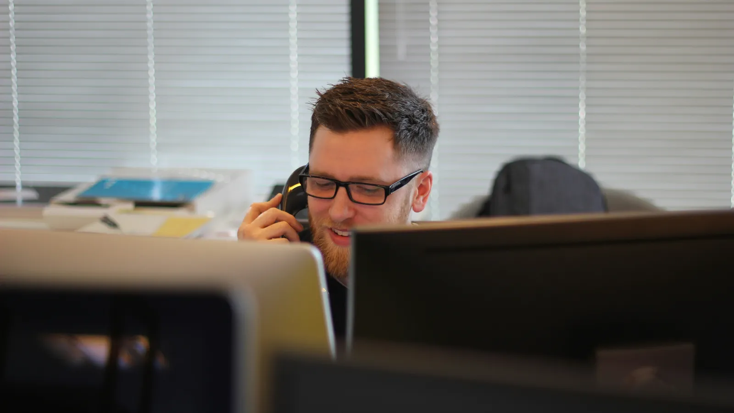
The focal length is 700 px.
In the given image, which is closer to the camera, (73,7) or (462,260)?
(462,260)

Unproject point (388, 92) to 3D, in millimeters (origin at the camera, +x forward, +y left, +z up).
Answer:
(1643, -51, 268)

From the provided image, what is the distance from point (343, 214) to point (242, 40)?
1.71 m

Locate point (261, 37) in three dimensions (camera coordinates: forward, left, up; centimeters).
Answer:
(299, 45, 72)

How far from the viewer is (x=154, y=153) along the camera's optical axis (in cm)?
310

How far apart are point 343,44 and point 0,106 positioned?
156 centimetres

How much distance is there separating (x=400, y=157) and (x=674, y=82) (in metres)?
1.84

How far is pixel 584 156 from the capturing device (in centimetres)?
300

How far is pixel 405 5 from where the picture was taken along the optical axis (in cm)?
299

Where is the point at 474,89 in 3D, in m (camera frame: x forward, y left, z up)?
(3.00, -0.46, 0.50)

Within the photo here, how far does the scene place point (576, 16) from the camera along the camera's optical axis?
9.57 feet

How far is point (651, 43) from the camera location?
2.91 m

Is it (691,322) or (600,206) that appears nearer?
(691,322)

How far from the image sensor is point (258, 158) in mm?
3064

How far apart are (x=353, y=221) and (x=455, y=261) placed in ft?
2.43

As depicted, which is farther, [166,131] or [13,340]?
[166,131]

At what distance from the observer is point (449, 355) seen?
55 centimetres

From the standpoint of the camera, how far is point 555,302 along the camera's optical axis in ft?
2.83

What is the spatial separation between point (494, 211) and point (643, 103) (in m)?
1.10

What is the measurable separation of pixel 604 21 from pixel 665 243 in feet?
7.43

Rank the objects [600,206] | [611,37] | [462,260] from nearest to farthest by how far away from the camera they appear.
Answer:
[462,260] < [600,206] < [611,37]

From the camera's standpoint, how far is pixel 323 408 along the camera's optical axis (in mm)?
508

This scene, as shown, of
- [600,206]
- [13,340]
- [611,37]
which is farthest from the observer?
[611,37]
